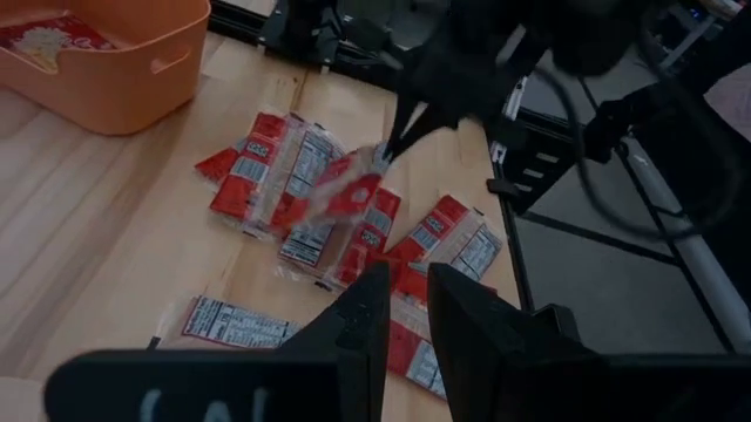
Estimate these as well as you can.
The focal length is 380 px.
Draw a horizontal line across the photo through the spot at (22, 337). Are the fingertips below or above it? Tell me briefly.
In the photo, the fingertips are above the spot at (22, 337).
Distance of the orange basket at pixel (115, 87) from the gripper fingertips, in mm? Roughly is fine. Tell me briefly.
Something like 407 mm.
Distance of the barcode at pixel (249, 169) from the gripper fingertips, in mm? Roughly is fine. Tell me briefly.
Something like 361 mm.
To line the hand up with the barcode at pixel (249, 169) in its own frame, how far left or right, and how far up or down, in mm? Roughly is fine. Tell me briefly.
Move 156 mm to the left and 43 mm down.
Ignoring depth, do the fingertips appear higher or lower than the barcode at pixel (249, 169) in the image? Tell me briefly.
The fingertips are lower in the image.
